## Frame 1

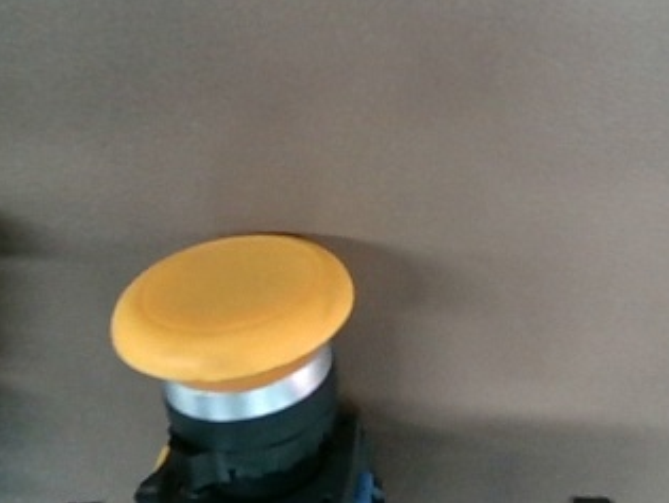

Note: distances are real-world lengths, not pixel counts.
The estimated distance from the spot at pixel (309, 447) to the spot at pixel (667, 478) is 0.075m.
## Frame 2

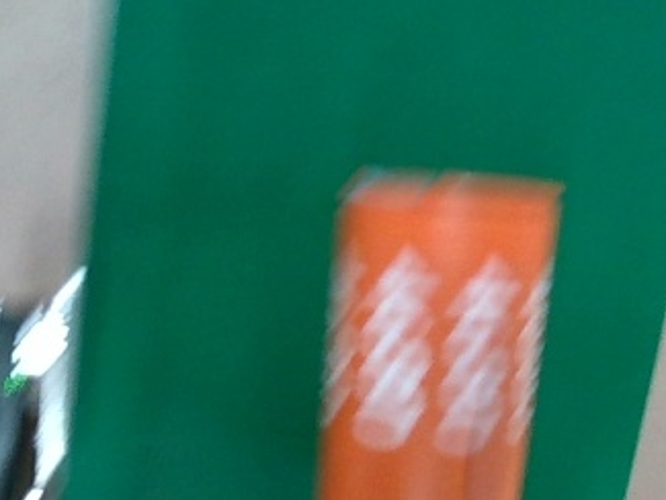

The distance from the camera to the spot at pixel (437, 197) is 0.181m.
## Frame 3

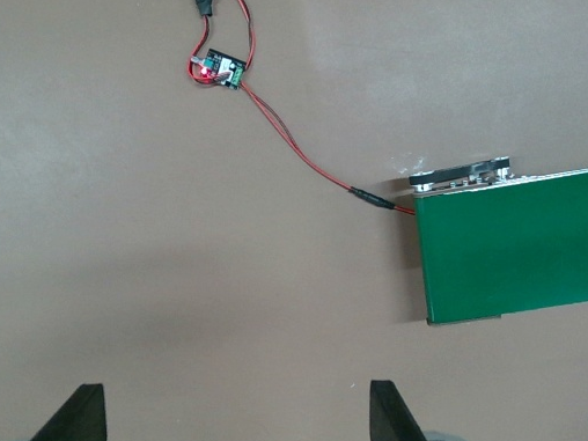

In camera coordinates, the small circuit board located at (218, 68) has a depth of 0.540m.
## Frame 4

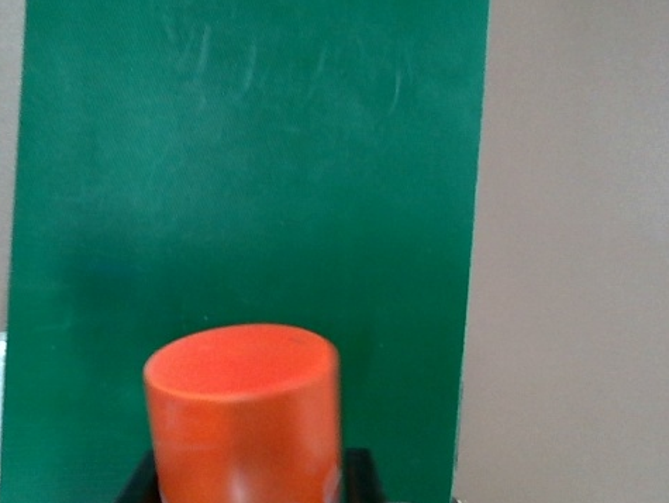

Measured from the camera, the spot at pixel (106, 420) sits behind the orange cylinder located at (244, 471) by 0.049m.
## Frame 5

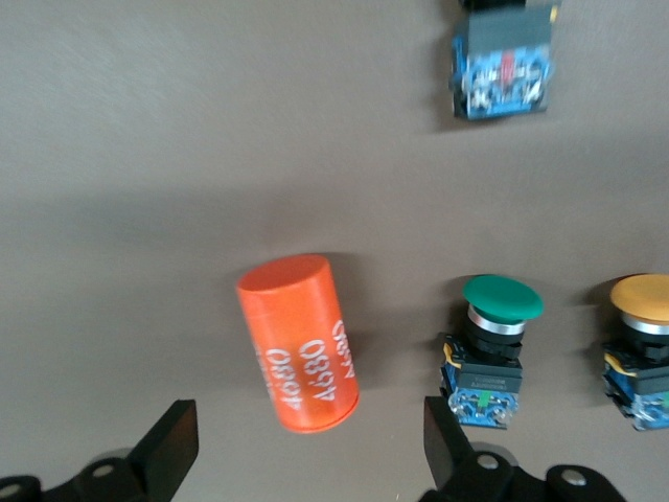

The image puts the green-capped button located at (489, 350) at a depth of 0.203m.
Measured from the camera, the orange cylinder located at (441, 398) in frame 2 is 0.178m away.
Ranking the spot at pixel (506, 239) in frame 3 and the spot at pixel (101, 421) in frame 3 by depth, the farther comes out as the spot at pixel (506, 239) in frame 3.
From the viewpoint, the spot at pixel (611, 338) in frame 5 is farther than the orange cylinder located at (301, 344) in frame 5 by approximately 0.042m.
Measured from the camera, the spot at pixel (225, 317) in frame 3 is 0.599m away.
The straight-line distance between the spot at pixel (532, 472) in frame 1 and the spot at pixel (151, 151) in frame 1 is 0.097m.
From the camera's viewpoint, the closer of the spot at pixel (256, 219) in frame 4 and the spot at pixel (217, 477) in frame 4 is the spot at pixel (217, 477) in frame 4.
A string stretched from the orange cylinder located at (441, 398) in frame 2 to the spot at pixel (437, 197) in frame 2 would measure 0.045m.
